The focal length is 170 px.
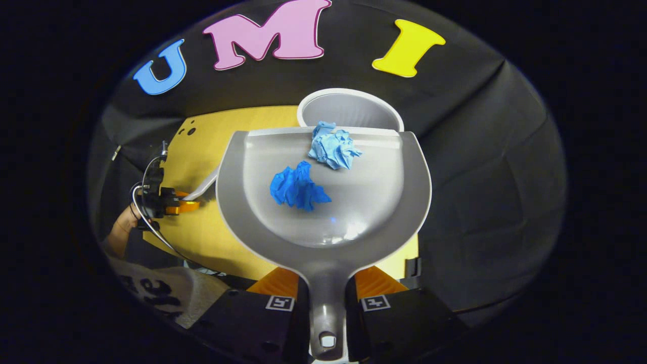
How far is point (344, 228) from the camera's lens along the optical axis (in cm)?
16.1

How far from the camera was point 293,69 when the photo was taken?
1.151 ft

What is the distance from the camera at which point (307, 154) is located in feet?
0.60

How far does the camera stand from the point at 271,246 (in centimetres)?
13.4

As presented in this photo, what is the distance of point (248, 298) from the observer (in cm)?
6.4

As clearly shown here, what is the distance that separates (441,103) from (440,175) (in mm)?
329

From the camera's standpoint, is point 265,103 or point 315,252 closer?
point 315,252

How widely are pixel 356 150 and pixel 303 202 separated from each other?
0.09 m

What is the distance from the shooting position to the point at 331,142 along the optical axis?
0.17 meters

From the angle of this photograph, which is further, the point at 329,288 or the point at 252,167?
the point at 252,167

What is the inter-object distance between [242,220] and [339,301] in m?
0.12

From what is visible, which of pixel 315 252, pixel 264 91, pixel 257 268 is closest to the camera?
pixel 315 252

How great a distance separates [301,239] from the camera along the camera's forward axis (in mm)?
156

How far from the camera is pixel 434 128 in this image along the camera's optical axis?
1.760 feet

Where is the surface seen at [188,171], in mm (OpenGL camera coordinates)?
(-409, 49, -358)

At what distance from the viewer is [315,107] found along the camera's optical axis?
12.75 inches

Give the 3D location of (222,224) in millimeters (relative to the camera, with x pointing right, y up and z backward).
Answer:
(-238, -102, -312)

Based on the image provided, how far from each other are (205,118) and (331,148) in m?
0.61

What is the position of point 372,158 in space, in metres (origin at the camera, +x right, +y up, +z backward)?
(0.056, 0.037, -0.183)

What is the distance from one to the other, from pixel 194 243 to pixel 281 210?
0.33 meters

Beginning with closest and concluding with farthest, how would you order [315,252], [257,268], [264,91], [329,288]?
1. [329,288]
2. [315,252]
3. [257,268]
4. [264,91]

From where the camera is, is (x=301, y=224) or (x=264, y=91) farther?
(x=264, y=91)

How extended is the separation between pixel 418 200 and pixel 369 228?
6.1 cm
